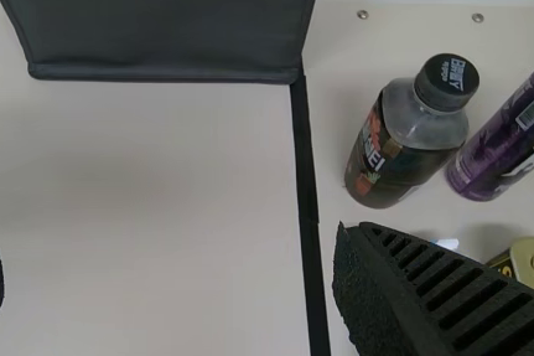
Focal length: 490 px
- width across the bottle at pixel (415,127): 7.7cm
- the black strip at pixel (302,135) depth estimate: 52.0cm
- the bottle at pixel (415,127) camera depth: 37.1cm
